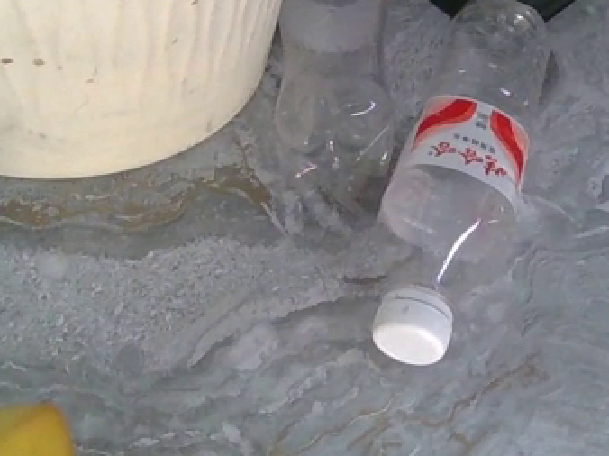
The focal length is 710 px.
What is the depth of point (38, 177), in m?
0.323
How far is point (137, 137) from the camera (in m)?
0.324
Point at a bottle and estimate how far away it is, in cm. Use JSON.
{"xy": [451, 202], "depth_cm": 30.8}
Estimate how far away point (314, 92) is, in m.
0.339
